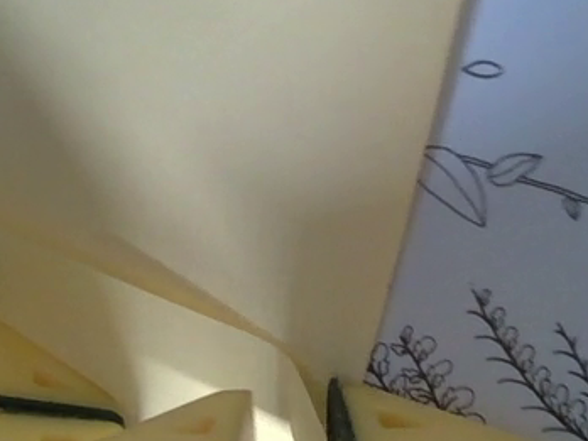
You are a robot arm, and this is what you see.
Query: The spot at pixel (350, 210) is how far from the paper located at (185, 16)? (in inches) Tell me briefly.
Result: 1.4 inches or so.
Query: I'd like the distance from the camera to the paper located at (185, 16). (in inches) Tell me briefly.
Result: 3.6 inches, roughly.
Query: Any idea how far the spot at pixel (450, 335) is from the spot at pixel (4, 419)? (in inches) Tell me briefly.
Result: I get 2.6 inches.
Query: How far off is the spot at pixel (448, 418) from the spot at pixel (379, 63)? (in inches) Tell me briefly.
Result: About 1.7 inches apart.
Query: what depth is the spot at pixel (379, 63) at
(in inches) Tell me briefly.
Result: The spot at pixel (379, 63) sits about 3.2 inches away.
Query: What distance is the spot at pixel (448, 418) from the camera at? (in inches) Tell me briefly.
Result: I'd estimate 3.2 inches.
